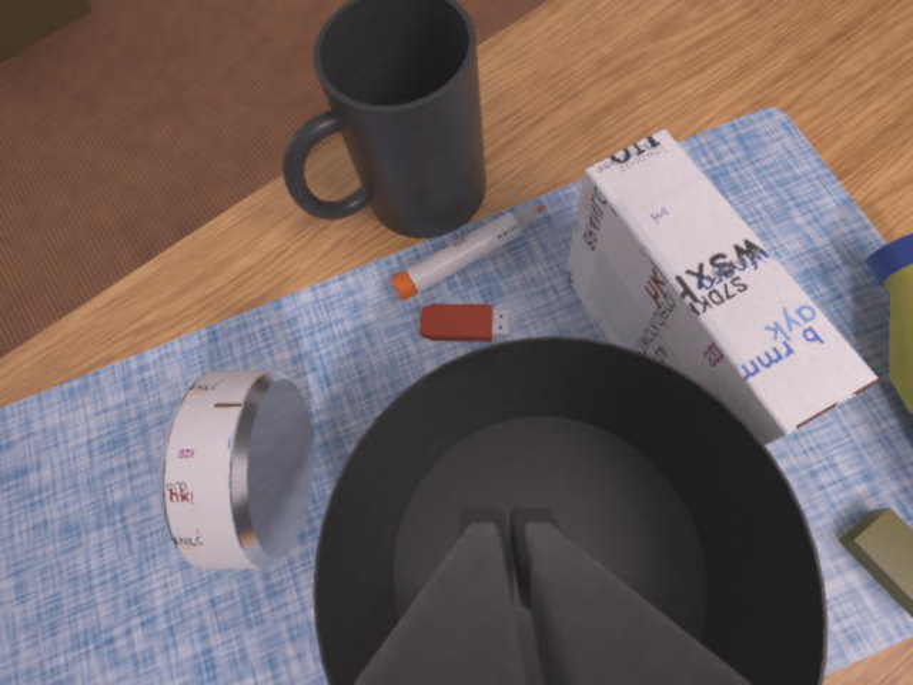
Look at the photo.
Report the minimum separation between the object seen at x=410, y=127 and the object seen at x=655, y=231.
6.6 centimeters
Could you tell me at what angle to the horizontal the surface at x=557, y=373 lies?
84 deg
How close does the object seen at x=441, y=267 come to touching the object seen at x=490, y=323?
0.9 centimeters
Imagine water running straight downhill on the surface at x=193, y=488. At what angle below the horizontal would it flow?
19 deg
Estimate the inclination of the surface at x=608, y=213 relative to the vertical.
1 deg
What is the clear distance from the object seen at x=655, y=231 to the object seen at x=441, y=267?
3.4 centimeters
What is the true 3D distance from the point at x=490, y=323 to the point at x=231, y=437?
14.4 centimeters
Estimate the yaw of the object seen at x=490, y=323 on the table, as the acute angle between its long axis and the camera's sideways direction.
3 deg
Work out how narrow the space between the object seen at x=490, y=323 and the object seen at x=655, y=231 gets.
3.8 centimeters
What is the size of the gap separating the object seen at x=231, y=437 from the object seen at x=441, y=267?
7.5 centimeters
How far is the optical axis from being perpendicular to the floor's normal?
69 deg
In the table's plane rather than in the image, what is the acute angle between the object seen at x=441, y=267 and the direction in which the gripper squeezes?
30 deg
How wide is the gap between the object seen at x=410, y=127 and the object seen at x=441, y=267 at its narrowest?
1.1 centimeters
